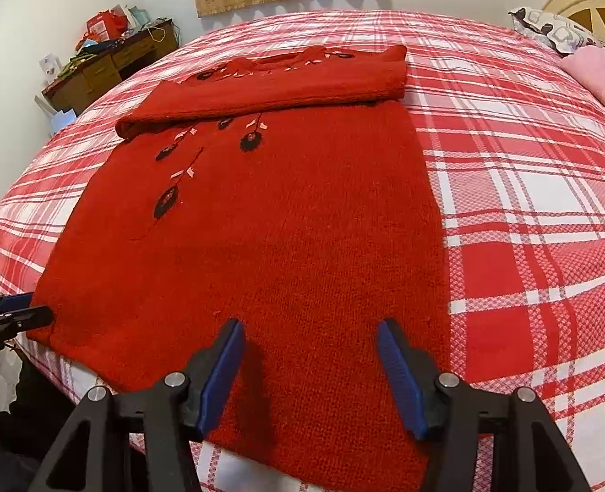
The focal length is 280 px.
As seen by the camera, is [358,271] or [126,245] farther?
[126,245]

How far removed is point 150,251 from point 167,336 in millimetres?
66

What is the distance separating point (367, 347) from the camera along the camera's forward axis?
109 mm

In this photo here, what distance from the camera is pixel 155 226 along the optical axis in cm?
18.4

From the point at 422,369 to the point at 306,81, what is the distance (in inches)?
11.70

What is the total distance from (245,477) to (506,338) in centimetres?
12.9

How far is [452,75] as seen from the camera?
0.296 m

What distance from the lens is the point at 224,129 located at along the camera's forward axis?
253 millimetres

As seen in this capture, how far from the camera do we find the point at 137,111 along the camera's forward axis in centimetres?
29.2

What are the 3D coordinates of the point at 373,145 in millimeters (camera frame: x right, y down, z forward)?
(51, -73, 191)

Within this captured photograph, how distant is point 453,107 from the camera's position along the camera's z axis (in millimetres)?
232

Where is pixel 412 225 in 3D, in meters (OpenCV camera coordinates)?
(0.058, -0.011, 0.139)

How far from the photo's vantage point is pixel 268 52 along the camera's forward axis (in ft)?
1.538

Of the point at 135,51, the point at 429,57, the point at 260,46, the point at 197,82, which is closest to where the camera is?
the point at 429,57

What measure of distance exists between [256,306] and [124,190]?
195 mm

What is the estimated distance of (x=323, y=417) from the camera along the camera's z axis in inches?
3.76

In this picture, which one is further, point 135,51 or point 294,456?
point 135,51

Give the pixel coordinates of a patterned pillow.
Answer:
(554, 29)

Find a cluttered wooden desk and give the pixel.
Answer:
[110,59]
